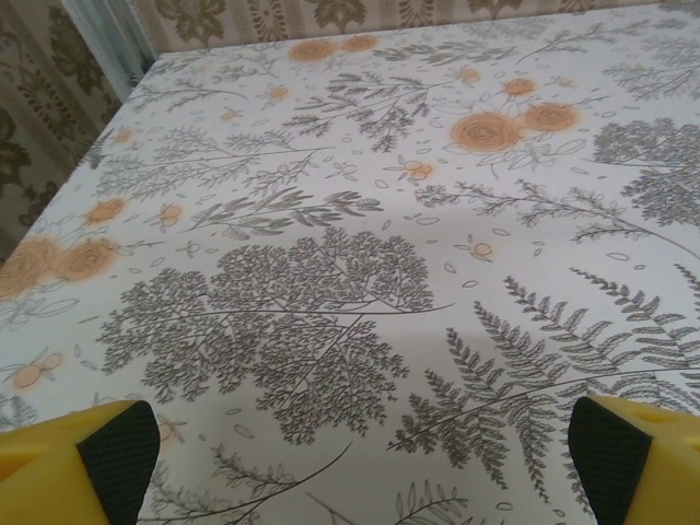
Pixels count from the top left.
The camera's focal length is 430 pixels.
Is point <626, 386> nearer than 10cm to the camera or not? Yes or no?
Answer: No
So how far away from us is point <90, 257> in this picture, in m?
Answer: That's 0.235m.
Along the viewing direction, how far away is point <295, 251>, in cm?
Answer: 21.8cm.
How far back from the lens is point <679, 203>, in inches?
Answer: Somewhere near 8.0in.
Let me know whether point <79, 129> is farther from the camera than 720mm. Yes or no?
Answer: No
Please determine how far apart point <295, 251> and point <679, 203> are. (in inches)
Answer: Looks like 7.4in.
